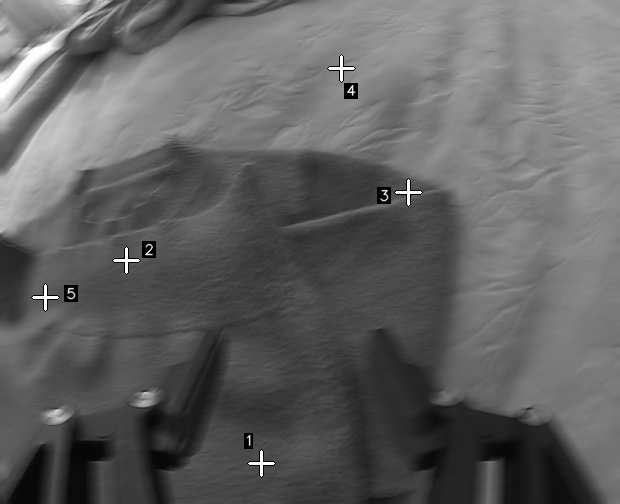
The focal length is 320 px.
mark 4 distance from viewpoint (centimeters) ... 22
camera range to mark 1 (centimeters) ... 13
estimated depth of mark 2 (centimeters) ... 20
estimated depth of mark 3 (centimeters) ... 17
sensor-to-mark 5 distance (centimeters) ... 21
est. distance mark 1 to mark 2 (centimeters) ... 16
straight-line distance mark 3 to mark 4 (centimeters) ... 13
